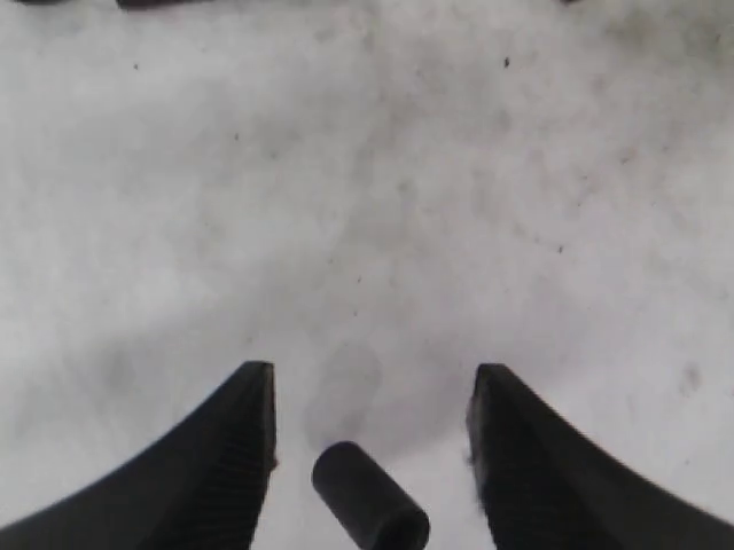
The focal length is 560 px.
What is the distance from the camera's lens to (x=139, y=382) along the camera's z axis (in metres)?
0.161

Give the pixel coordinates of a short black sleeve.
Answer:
(369, 511)

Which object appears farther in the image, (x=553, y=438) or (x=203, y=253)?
(x=203, y=253)

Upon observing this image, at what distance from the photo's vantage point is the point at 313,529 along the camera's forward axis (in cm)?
17.5

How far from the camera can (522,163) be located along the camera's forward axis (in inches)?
7.52

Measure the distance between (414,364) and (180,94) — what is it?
108mm

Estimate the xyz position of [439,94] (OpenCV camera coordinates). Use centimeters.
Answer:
(2.3, -5.1, 18.4)

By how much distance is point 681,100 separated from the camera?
207mm

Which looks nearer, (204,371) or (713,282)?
(204,371)

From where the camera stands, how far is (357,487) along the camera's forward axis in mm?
154

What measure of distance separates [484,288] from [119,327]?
0.112 metres

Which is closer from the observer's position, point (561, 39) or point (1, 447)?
point (1, 447)

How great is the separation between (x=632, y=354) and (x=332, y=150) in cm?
12.8

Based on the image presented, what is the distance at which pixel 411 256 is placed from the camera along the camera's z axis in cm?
18.1

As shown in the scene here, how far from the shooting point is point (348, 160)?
17.6cm

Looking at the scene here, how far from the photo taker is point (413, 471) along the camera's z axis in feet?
0.599

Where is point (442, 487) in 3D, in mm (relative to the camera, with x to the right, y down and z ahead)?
(24, 77, 185)

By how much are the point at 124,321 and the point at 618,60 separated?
18.3 cm
